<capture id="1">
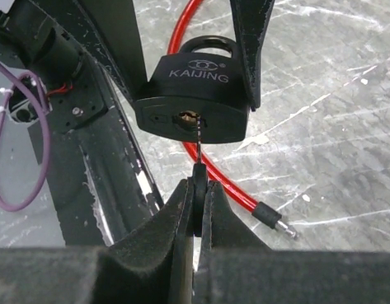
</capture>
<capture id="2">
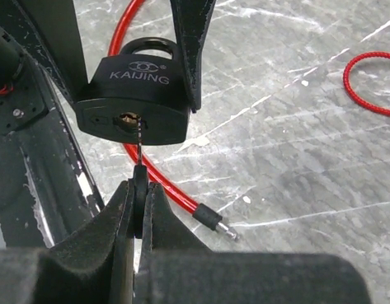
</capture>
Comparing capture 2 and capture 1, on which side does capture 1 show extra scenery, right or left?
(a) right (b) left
b
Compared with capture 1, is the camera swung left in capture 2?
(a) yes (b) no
b
